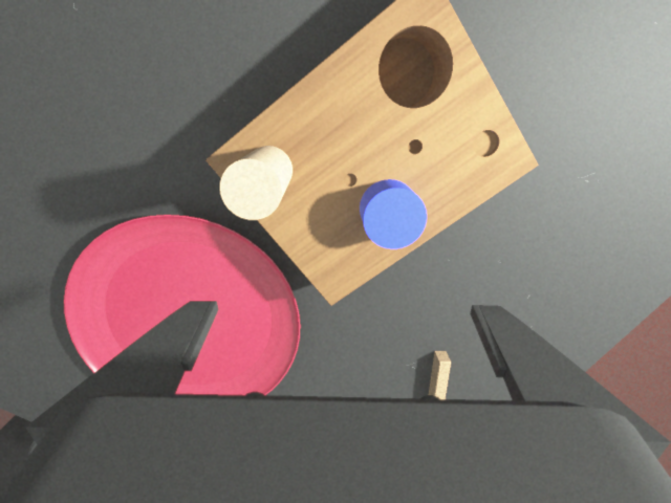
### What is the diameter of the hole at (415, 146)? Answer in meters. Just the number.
0.010

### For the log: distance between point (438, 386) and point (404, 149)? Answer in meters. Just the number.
0.235

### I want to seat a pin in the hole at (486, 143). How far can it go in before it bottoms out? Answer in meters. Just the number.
0.005

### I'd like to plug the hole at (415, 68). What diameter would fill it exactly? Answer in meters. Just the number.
0.047

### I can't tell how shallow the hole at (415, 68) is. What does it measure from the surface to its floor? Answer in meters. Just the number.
0.045

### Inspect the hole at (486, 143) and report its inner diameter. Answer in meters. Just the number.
0.018

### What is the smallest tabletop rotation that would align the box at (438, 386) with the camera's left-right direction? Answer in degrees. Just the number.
88

